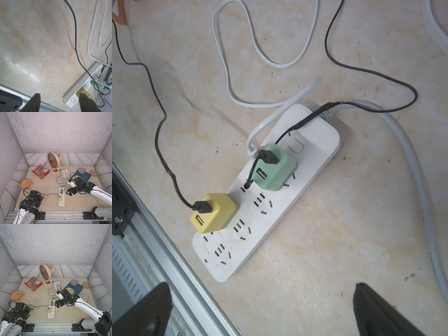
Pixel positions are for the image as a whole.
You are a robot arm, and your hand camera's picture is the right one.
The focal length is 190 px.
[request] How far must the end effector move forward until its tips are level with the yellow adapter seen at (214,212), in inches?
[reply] 3.8
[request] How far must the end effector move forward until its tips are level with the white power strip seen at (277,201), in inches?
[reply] 4.7
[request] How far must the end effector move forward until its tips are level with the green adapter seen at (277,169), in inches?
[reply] 3.9
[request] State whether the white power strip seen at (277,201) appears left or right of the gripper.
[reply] right
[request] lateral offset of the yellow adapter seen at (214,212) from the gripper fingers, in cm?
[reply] left: 5.2
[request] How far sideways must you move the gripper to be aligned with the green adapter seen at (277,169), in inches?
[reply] right: 0.4
